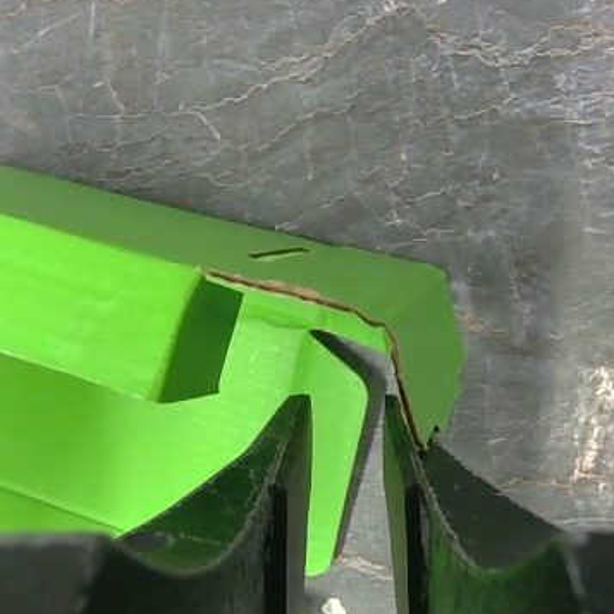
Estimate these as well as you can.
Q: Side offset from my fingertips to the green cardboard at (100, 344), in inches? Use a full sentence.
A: The left-right offset of the green cardboard at (100, 344) with respect to the end effector is 1.5 inches to the left.
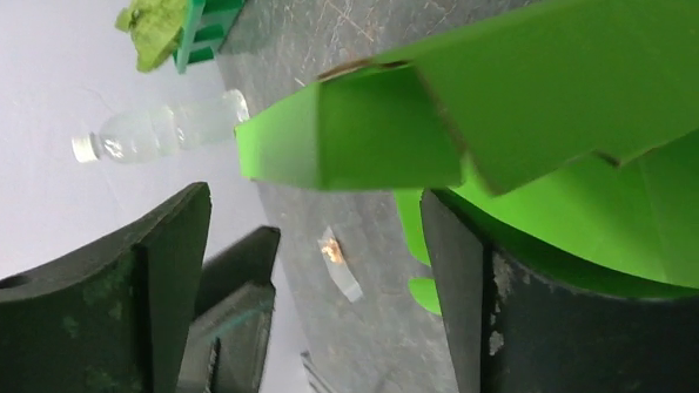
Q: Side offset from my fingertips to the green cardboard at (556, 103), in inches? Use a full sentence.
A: The left-right offset of the green cardboard at (556, 103) with respect to the end effector is 1.4 inches to the right.
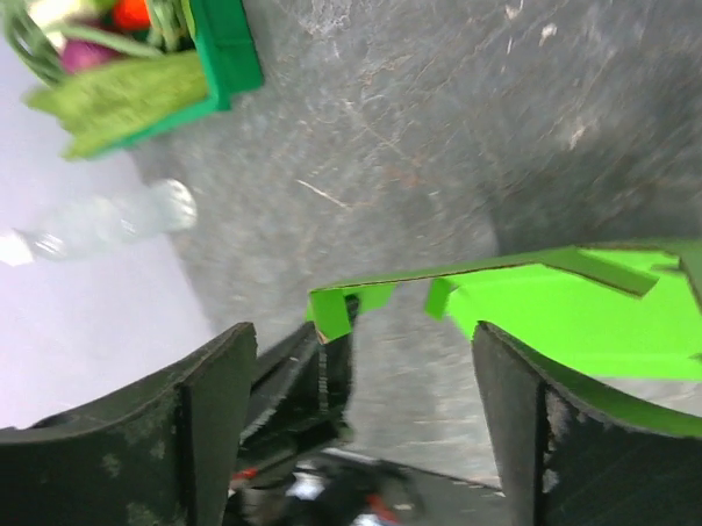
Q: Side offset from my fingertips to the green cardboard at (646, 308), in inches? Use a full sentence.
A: The left-right offset of the green cardboard at (646, 308) with respect to the end effector is 6.2 inches to the right.
